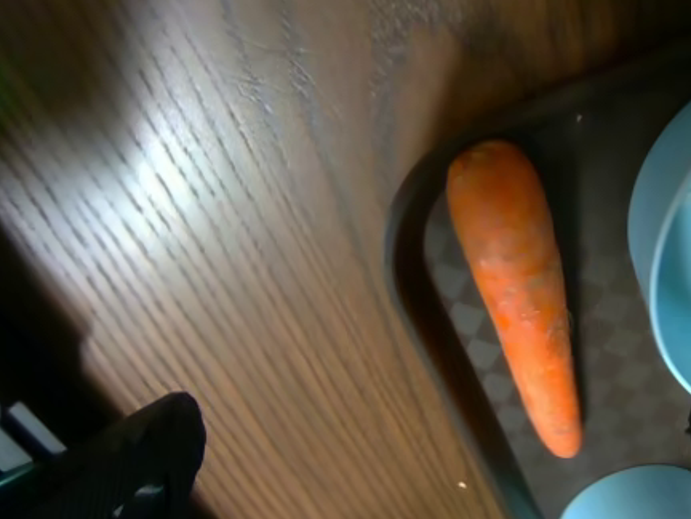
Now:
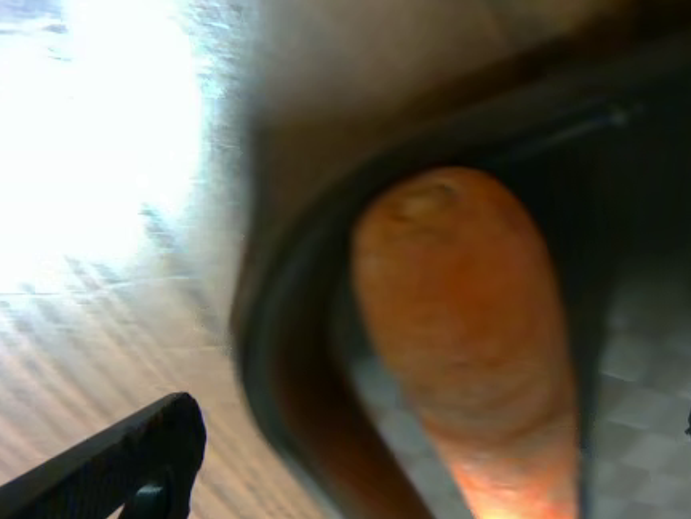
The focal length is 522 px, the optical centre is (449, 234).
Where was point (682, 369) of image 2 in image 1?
[634, 277]
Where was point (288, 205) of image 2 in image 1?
[403, 169]
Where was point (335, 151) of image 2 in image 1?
[428, 139]
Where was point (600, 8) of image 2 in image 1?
[561, 63]
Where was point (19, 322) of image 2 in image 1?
[254, 239]
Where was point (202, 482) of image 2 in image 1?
[336, 355]
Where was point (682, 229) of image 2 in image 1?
[620, 181]
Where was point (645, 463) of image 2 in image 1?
[620, 351]
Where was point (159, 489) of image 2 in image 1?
on the gripper
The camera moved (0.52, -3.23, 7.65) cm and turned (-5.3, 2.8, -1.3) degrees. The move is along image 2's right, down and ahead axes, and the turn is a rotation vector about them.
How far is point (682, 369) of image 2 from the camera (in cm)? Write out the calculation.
Same point in image 1: (634, 277)
Lens distortion: small
Without the rotation = (634, 277) rotated by (5.3, -2.8, 1.3) degrees = (605, 232)
Disparity in y = 232 - 369 = -137 px
Pixels from centre = 232 - 234 = -2 px
Depth = (focal length × move down - pixels from centre × move ahead) / disparity = (522 × (-3.23) - (-2) × 7.65) / (-137) = (-1686.06 - (-15.3)) / (-137) = -1670.76 / (-137) = 12.2 cm
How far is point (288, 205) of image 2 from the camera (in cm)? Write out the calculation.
Same point in image 1: (403, 169)
Lens distortion: small
Without the rotation = (403, 169) rotated by (5.3, -2.8, 1.3) degrees = (378, 117)
Disparity in x = 378 - 288 = 90 px
Pixels from centre = 378 - 449 = -71 px
Depth = (focal length × move right - pixels from centre × move ahead) / disparity = (522 × 0.52 - (-71) × 7.65) / 90 = (271.44 - (-543.15)) / 90 = 814.59 / 90 = 9.1 cm
